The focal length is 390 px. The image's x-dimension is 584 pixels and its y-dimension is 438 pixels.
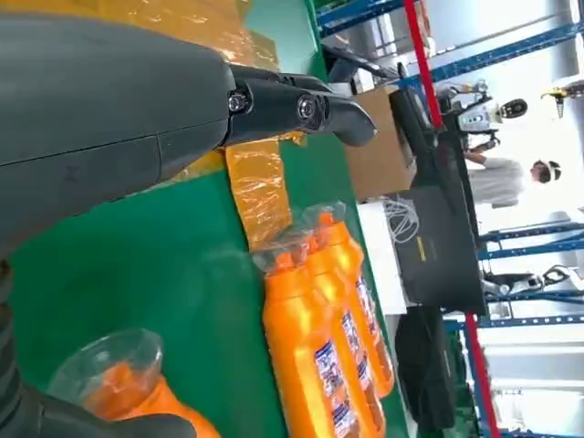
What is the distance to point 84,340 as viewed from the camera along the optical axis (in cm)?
23.9

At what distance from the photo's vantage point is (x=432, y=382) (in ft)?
3.005

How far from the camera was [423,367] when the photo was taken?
91.2cm

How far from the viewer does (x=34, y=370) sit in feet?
0.685

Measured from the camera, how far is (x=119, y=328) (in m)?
0.264

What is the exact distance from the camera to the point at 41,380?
0.696 ft

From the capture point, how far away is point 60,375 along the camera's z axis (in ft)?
0.716

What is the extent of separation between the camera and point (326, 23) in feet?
7.464

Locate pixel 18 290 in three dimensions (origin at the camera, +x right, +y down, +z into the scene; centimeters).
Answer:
(-15.2, 4.0, 20.9)

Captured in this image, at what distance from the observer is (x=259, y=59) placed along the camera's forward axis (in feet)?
1.806
